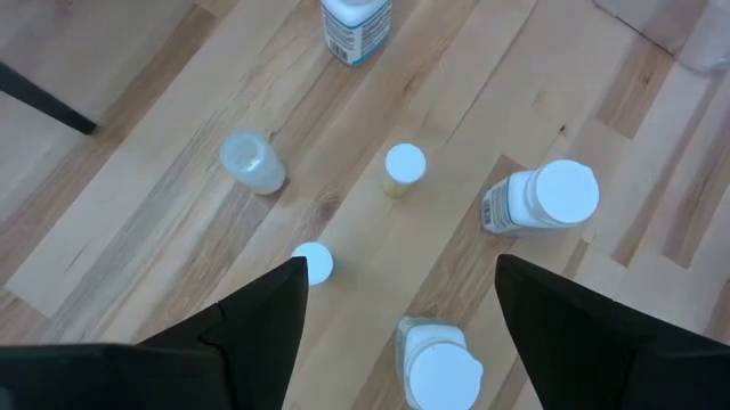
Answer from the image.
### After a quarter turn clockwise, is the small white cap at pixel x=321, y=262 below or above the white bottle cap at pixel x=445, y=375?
Above

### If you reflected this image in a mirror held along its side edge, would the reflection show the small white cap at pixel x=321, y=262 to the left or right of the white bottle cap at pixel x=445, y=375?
Right

